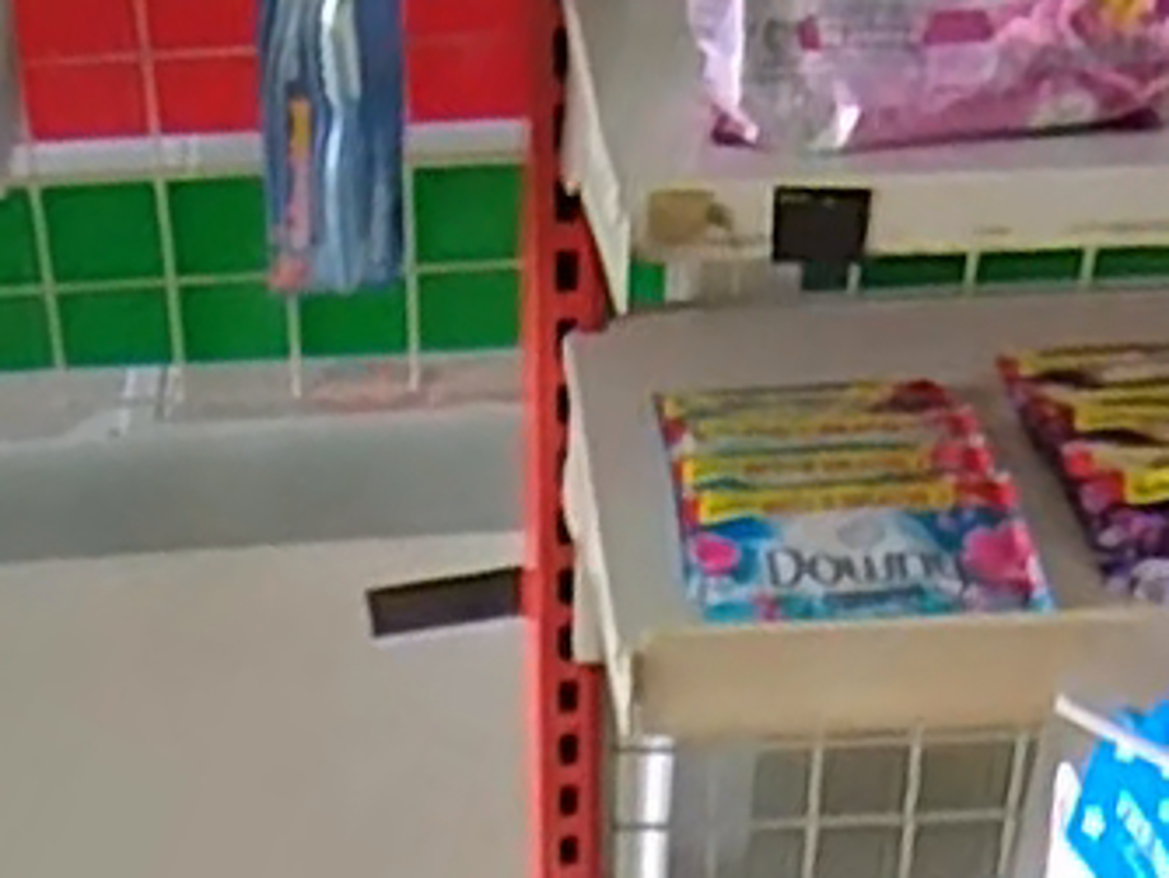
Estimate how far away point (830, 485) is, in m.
0.70
